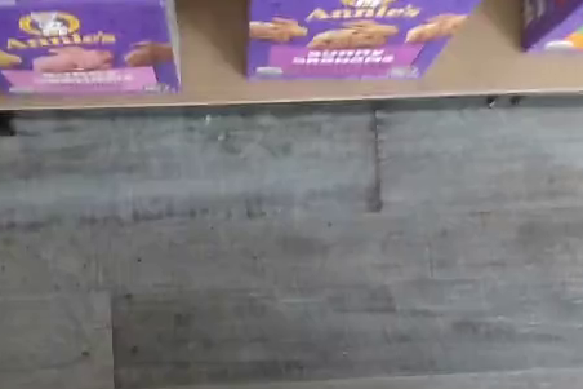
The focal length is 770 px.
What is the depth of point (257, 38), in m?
0.517
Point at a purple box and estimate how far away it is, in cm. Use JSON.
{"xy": [341, 10], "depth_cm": 47.1}
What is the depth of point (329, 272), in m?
0.675
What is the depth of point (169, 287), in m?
0.677
